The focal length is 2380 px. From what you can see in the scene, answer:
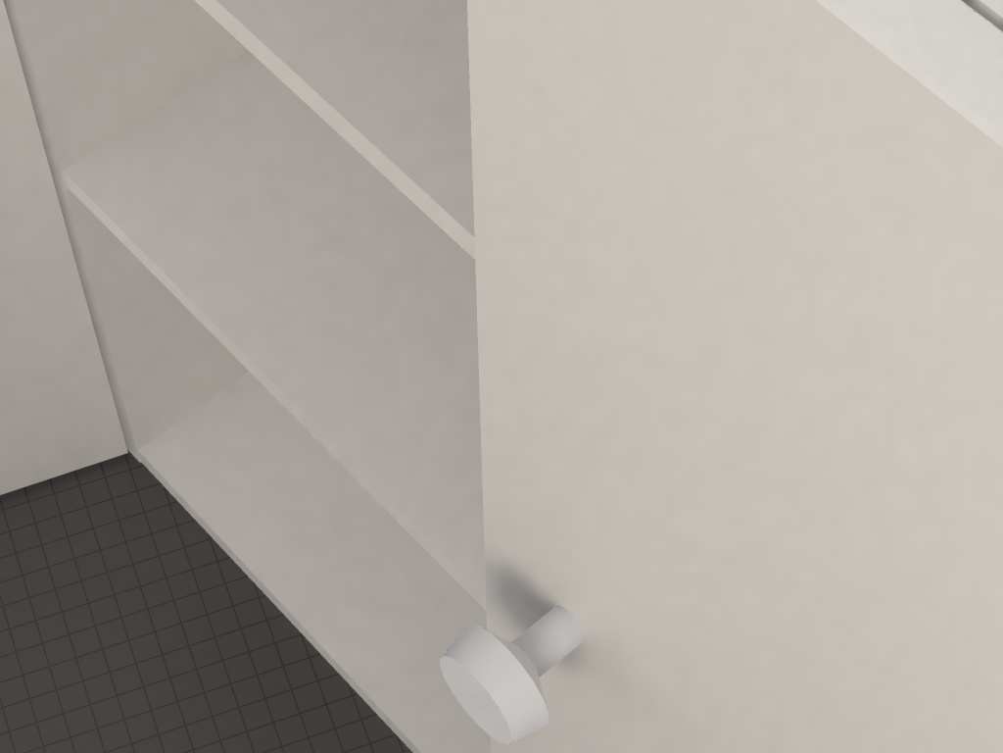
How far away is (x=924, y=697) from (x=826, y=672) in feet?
0.097

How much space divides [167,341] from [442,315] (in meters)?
0.160

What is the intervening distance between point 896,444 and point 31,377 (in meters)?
0.464

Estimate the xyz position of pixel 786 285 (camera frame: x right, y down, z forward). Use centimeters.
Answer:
(4.3, -1.4, 36.0)

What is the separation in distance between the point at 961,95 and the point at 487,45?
112mm

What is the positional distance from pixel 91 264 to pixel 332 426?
5.06 inches

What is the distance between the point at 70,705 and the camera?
2.567 feet

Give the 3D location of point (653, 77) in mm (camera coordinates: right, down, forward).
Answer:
(23, -44, 354)

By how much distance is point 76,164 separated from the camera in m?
0.693

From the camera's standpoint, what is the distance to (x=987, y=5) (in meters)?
0.307

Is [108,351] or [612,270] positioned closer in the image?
[612,270]

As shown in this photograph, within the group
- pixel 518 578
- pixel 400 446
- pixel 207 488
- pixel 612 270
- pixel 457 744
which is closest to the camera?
pixel 612 270

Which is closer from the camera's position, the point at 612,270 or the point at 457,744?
the point at 612,270

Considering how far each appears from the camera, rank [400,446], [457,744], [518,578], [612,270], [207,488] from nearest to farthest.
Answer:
[612,270] → [518,578] → [400,446] → [457,744] → [207,488]

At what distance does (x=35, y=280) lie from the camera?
0.734 meters

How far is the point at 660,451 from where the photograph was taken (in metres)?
0.433

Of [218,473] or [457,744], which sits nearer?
[457,744]

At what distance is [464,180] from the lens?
490 millimetres

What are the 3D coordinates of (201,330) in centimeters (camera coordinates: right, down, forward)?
(-10.1, -1.5, 80.3)

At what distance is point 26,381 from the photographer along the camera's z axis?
775 millimetres

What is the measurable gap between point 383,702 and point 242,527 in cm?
8.2

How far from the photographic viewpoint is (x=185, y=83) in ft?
2.315

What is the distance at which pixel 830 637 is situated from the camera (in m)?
0.423
